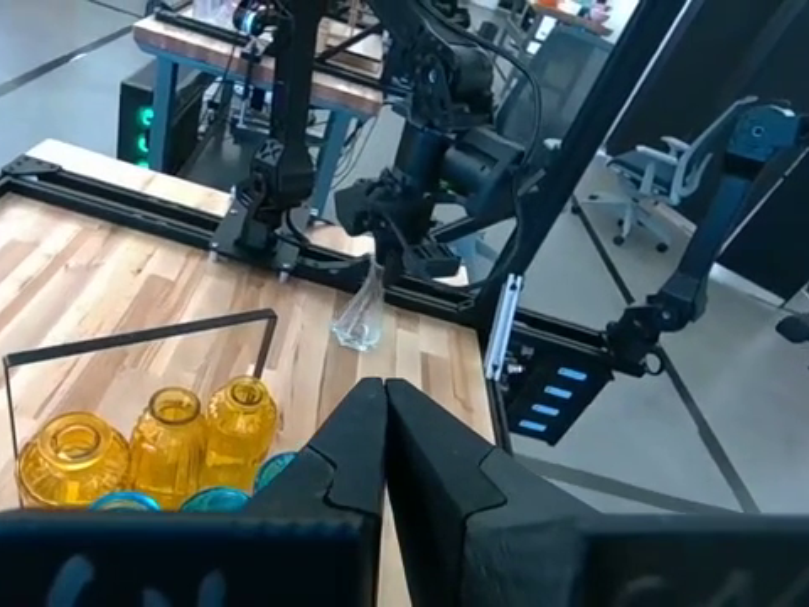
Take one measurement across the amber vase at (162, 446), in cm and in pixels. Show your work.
Actual size: about 5.0 cm
Edge pixels: (133, 441), (202, 453)
Apparent size = sqrt((202 - 133)^2 + (453 - 441)^2) = 70 px
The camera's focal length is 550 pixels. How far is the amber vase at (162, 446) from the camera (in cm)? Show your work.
Distance from the camera = focal length * actual size / apparent size = 550 * 5.0 / 70 = 39.3 cm
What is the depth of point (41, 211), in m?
0.78
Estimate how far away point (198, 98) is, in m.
2.38
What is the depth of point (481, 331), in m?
0.85
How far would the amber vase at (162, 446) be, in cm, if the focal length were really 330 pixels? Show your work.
Distance from the camera = focal length * actual size / apparent size = 330 * 5.0 / 70 = 23.6 cm
